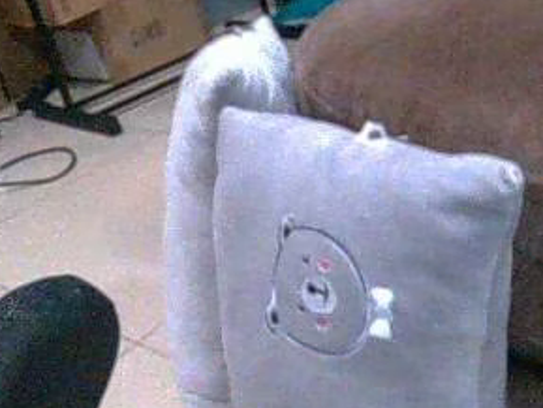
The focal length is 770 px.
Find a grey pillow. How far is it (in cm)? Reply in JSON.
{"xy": [363, 380], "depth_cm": 45.4}
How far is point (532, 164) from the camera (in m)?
0.465
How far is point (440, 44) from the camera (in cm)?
56.2
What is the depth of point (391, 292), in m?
0.428
